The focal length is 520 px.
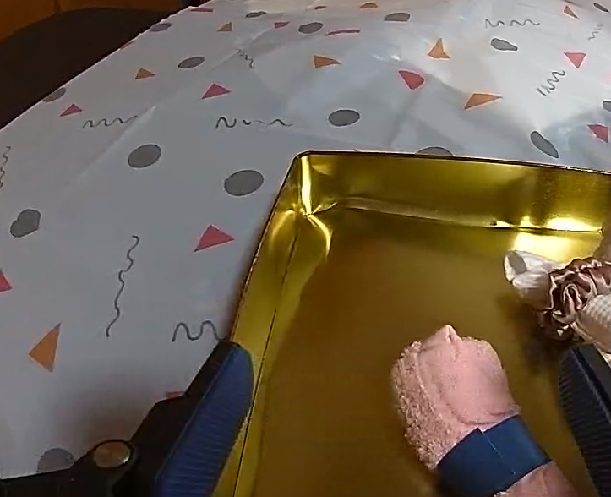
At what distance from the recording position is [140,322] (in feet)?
1.006

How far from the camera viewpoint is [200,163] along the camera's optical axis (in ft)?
1.378

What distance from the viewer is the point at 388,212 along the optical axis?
35.6 centimetres

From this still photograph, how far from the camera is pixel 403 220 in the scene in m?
0.353

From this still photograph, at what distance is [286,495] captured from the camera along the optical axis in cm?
22.7

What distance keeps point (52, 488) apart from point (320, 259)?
265 mm

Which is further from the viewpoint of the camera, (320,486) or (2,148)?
(2,148)

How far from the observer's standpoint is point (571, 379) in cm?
9.7

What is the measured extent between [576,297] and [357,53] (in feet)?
1.199

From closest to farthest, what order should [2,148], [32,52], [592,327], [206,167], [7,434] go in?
[592,327], [7,434], [206,167], [2,148], [32,52]

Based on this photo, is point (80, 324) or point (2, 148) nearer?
point (80, 324)

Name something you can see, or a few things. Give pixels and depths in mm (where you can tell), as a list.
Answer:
- shallow gold metal tray [274,262]: 298 mm
- blue band [489,465]
- brown satin scrunchie [578,292]: 237 mm

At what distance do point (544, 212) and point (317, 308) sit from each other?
16.9 cm

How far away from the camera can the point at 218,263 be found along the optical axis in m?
0.339

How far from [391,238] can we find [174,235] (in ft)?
0.498

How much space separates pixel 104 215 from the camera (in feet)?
1.254

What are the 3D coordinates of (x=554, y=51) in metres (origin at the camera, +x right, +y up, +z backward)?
(0.276, 0.223, -0.506)

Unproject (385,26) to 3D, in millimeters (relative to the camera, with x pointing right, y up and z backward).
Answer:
(85, 250, -543)
